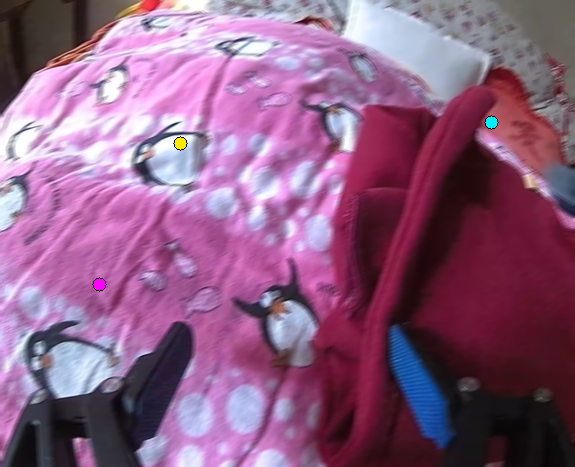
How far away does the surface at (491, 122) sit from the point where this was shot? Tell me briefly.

Estimated at 23.0 inches.

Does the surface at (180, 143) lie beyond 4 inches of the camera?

Yes.

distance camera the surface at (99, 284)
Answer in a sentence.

It's about 4.7 inches away.

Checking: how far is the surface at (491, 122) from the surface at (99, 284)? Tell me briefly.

33.7 inches

